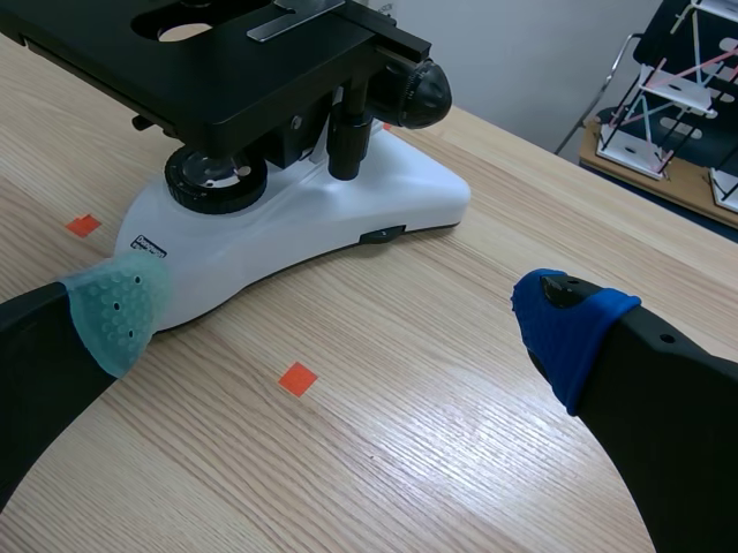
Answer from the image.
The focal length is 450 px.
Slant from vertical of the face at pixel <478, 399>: 90°
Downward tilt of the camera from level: 53°
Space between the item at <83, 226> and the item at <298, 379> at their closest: 20cm
